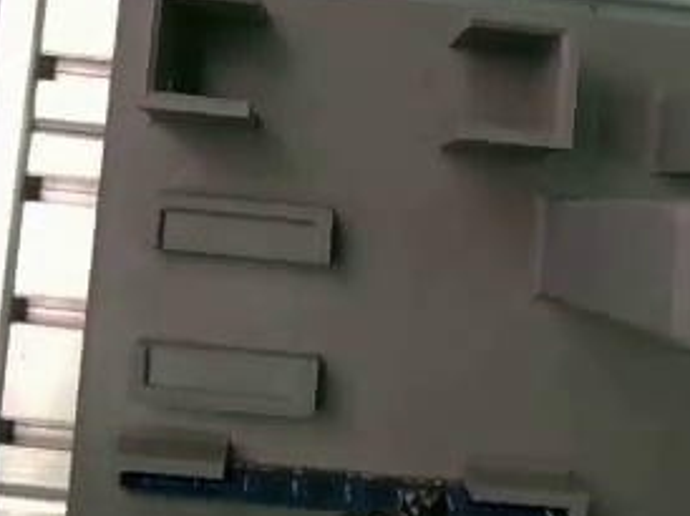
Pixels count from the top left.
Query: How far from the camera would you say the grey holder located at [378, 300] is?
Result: Close to 12.8 inches.
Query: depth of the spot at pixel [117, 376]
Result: Somewhere near 12.7 inches.
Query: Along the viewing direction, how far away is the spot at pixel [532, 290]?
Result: It's roughly 12.9 inches from the lens.
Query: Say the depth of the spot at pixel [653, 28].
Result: Roughly 12.9 inches.
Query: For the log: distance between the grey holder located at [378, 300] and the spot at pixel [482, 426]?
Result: 2.1 inches or so.
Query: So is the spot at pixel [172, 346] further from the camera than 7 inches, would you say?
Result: yep
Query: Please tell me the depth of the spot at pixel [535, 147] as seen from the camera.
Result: 11.4 inches.
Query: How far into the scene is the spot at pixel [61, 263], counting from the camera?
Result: It's roughly 12.8 inches from the lens.
